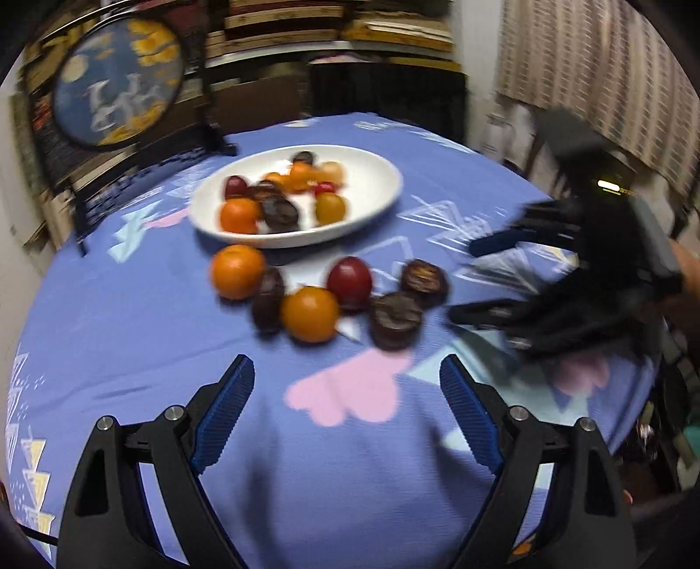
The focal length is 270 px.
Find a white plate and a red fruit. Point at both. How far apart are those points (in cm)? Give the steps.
White plate: at (372, 186), depth: about 32.4 cm
Red fruit: at (348, 281), depth: about 18.4 cm
Gap across the image: about 12.8 cm
Depth gap = 32.4 - 18.4 = 14.0 cm
Total distance = sqrt(gap across the image^2 + depth gap^2) = sqrt(12.8^2 + 14.0^2) = 19.0 cm
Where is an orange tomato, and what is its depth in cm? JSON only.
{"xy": [236, 265], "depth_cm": 19.4}
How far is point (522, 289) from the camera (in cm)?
20.9
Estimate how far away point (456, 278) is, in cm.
22.3
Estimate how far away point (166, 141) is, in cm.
40.5
